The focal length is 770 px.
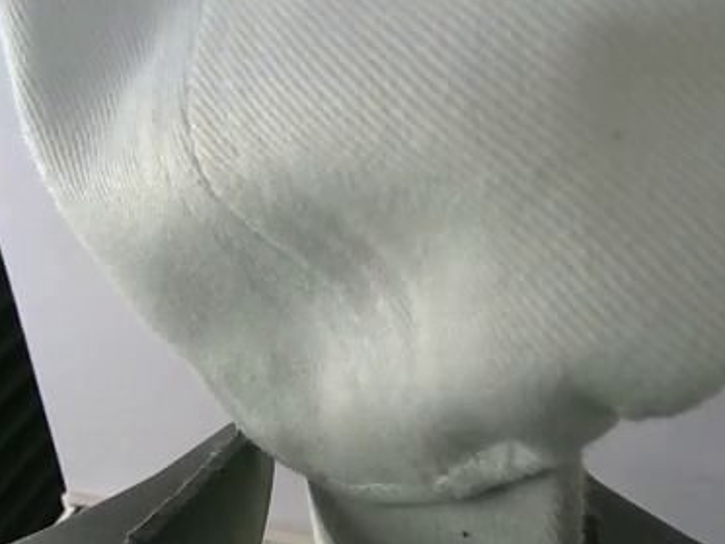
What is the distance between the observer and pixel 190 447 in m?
0.945

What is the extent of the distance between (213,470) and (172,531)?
2.0cm

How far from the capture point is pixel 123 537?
0.084 meters

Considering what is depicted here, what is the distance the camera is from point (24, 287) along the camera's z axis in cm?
88.5

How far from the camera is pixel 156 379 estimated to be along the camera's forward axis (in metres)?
0.902

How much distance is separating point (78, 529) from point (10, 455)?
3007 mm

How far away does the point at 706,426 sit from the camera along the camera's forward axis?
0.739 metres

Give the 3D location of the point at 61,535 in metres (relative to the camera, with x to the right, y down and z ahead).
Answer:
(-0.034, 0.030, 0.086)

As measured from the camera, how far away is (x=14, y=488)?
2.793 m

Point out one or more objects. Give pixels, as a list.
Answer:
- hat [573,153]

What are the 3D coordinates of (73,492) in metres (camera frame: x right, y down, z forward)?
(-0.396, 0.302, 1.049)

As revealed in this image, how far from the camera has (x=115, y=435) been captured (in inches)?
38.16

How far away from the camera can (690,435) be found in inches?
29.51

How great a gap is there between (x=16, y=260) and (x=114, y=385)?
0.587 ft
